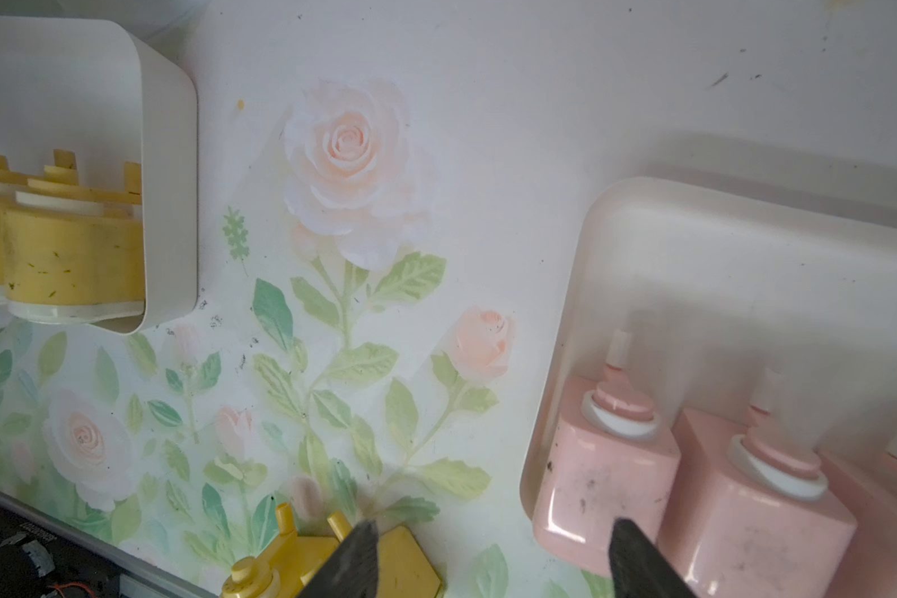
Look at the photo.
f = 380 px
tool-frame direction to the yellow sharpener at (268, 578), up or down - down
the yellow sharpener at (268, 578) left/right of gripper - left
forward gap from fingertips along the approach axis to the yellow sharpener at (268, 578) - 89 mm
